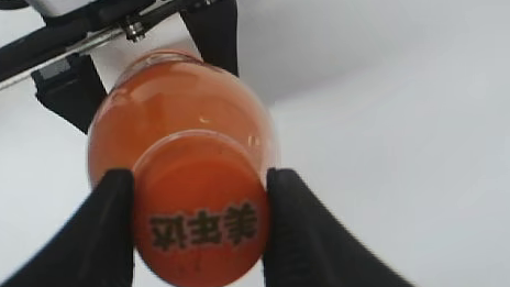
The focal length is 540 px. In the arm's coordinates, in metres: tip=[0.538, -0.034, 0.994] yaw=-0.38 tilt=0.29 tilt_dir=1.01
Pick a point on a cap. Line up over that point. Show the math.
Cap: pixel (199, 228)
Where the gripper would land: (201, 211)
Offset right in the picture ≈ -0.001 m
Offset up in the picture ≈ 0.001 m
Picture right, in the arm's axes = (cos(yaw), sin(yaw)) = (cos(-0.38), sin(-0.38)) = (0.929, -0.371)
Picture up, in the arm's axes = (-sin(yaw), cos(yaw)) = (0.371, 0.929)
Move = offset right * picture right + offset up * picture up = -0.001 * (0.929, -0.371) + 0.001 * (0.371, 0.929) = (-0.001, 0.001) m
Goal = tip + move = (0.538, -0.034) + (-0.001, 0.001) = (0.537, -0.033) m
Length of the move = sqrt((-0.001)^2 + 0.001^2) = 0.001 m
Lined up already (within 0.02 m)? 0.001 < 0.02, so yes
